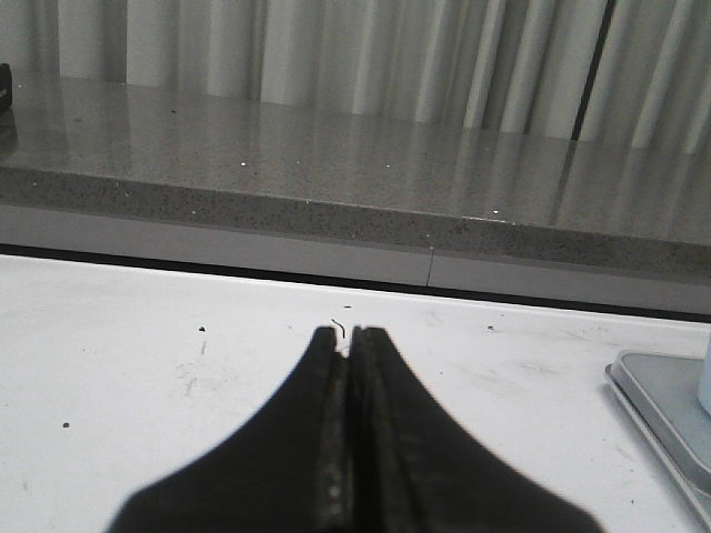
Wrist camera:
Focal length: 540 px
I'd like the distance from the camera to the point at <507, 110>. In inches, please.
Roughly 46.5 in.
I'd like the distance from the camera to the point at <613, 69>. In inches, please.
Roughly 45.2 in.
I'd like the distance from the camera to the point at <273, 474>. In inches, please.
Roughly 2.6 in.
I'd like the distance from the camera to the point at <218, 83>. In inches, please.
Roughly 44.6 in.
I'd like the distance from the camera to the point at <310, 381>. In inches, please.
Roughly 3.8 in.
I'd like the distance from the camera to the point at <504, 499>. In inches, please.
Roughly 2.4 in.
